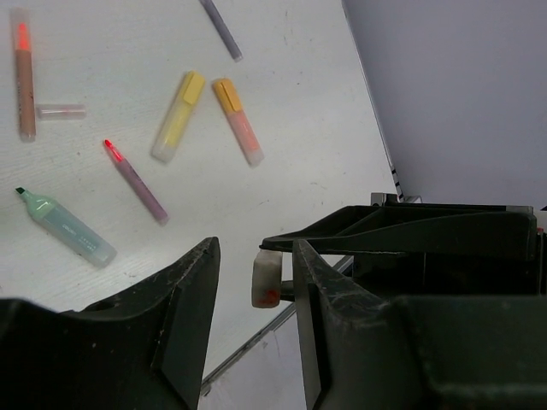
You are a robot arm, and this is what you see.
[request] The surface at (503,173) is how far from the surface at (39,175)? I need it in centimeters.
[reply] 72.2
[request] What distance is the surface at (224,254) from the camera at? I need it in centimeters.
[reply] 43.1
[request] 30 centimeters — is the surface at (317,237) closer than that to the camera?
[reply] Yes.
